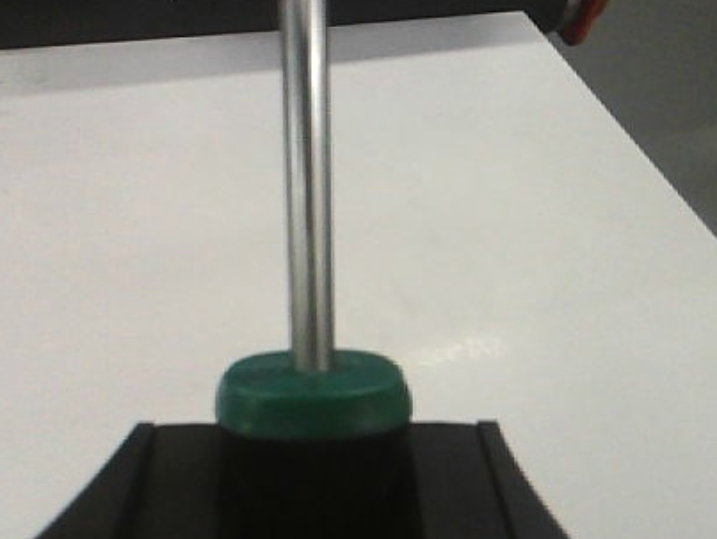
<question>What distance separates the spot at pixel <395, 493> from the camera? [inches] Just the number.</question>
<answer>3.8</answer>
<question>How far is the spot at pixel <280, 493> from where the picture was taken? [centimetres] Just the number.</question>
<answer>9.2</answer>
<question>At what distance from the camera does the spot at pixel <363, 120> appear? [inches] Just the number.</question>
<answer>30.4</answer>
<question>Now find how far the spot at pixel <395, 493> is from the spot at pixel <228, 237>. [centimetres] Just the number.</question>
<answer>56.5</answer>
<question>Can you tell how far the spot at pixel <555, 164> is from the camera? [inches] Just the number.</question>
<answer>30.5</answer>
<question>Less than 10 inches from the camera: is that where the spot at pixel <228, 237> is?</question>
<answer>No.</answer>
